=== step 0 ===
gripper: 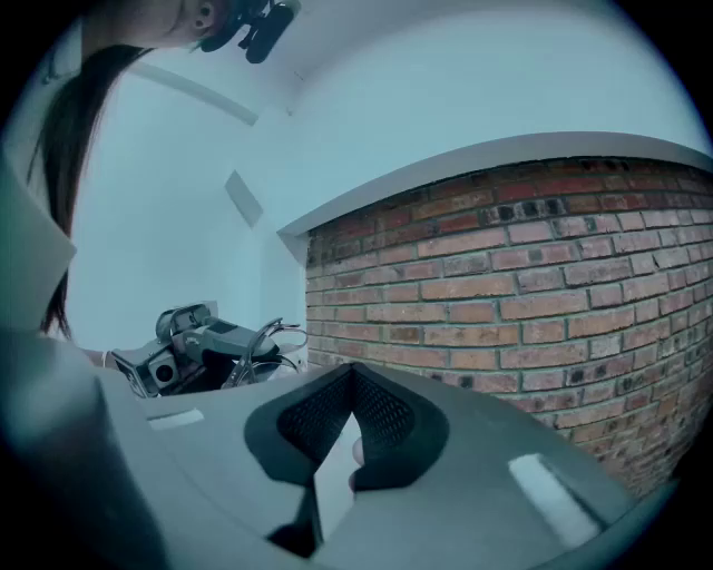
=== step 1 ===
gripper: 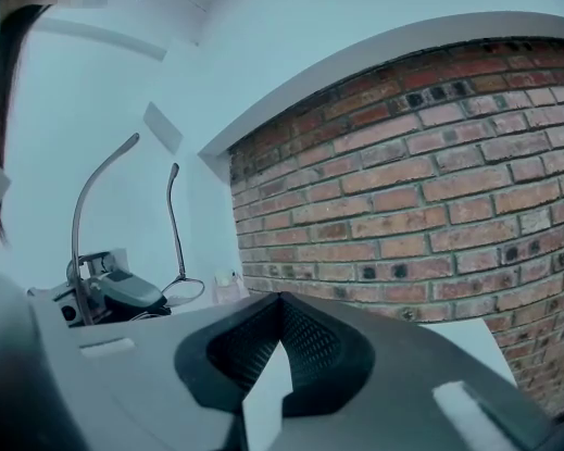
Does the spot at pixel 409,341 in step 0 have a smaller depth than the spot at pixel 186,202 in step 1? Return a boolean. true
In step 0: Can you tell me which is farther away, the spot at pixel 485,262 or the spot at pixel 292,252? spot at pixel 292,252
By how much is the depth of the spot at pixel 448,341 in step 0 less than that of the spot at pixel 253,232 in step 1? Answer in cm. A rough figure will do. 27
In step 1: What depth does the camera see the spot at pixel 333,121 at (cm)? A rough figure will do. 42
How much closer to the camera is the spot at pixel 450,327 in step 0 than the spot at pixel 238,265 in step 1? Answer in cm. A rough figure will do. 32
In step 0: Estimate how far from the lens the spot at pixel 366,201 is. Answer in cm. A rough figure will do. 50
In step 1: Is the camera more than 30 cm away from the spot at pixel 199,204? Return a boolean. true
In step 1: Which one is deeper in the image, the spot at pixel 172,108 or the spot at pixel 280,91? spot at pixel 172,108
